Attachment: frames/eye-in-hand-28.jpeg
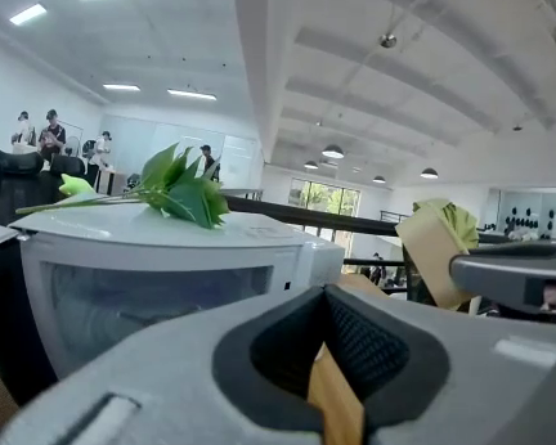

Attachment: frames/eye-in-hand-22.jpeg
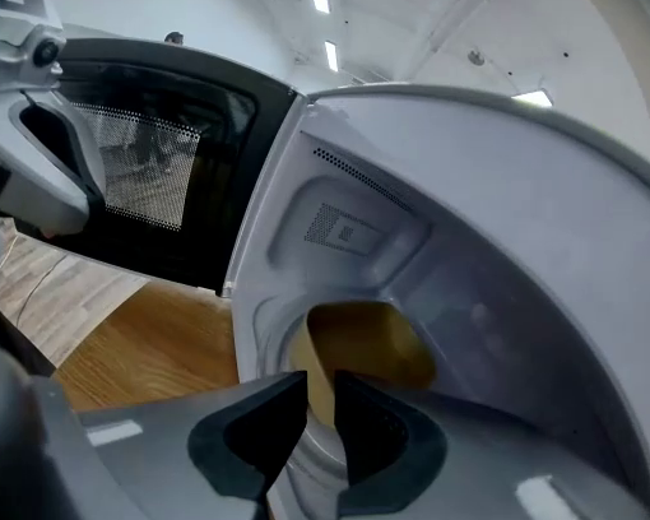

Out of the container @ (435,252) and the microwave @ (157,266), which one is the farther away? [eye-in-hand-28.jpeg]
The microwave.
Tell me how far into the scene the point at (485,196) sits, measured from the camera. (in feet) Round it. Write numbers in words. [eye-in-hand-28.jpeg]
Twelve feet.
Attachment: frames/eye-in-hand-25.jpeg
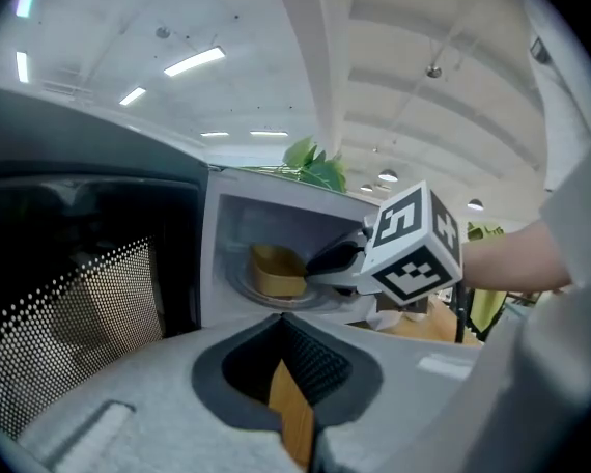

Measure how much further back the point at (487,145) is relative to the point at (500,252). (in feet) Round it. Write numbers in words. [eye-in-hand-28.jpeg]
Ten feet.
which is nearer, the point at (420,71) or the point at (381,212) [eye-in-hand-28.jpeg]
The point at (420,71).
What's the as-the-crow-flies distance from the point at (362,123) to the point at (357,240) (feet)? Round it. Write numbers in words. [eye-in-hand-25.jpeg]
Sixteen feet.
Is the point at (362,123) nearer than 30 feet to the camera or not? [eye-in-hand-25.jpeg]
Yes.
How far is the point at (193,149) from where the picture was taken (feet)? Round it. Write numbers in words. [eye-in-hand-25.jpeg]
Fifteen feet.
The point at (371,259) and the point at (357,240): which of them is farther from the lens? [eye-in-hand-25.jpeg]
The point at (357,240).
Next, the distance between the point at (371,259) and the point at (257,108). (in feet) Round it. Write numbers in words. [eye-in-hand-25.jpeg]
Eighteen feet.
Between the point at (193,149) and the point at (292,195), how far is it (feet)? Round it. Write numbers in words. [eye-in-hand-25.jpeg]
Twenty-one feet.
